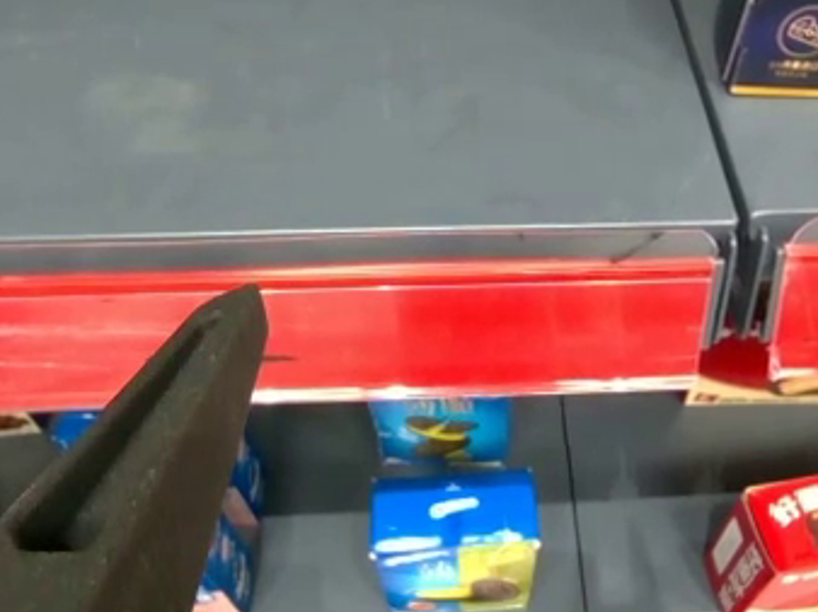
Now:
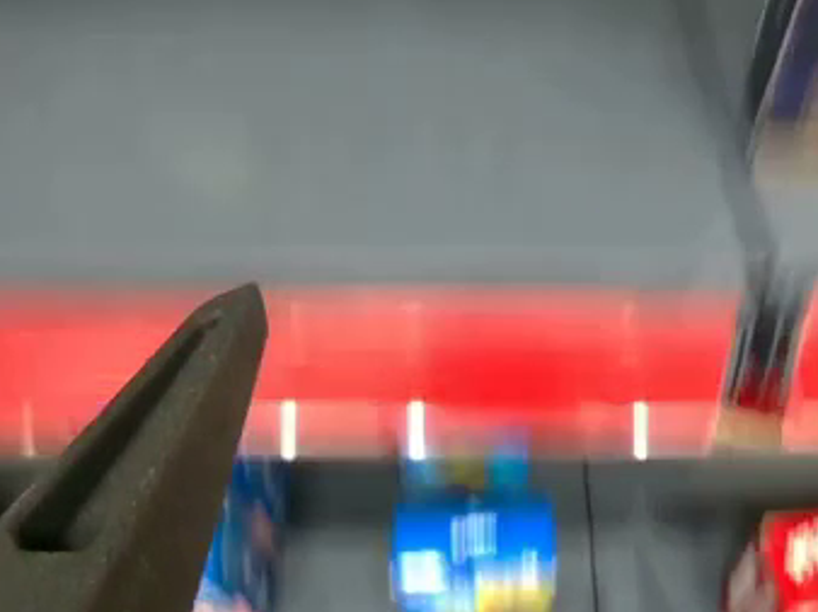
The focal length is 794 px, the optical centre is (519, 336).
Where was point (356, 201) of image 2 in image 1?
[308, 139]
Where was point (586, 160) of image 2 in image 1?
[552, 92]
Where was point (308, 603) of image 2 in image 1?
[288, 577]
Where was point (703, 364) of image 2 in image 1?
[677, 298]
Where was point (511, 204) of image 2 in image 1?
[472, 138]
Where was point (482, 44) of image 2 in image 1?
out of view
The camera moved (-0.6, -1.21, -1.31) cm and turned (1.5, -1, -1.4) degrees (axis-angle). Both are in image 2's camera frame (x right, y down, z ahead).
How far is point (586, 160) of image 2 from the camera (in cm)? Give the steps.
In image 1: (552, 92)
Lens distortion: small
Corrected for the turn = (552, 92) rotated by (-1.5, 1, 1.4) degrees = (571, 115)
Disparity in y = 115 − 160 = -45 px
Pixels from centre = 115 − 336 = -221 px
Depth = (focal length × move down − pixels from centre × move ahead) / disparity = (794 × (-1.21) − (-221) × (-1.31)) / (-45) = (-960.74 − 289.51) / (-45) = -1250.25 / (-45) = 27.8 cm
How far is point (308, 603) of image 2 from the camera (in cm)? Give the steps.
In image 1: (288, 577)
Lens distortion: small
Corrected for the turn = (288, 577) rotated by (-1.5, 1, 1.4) degrees = (295, 593)
Disparity in x = 295 − 308 = -13 px
Pixels from centre = 295 − 519 = -224 px
Depth = (focal length × move right − pixels from centre × move ahead) / disparity = (794 × (-0.6) − (-224) × (-1.31)) / (-13) = (-476.4 − 293.44) / (-13) = -769.84 / (-13) = 59.2 cm
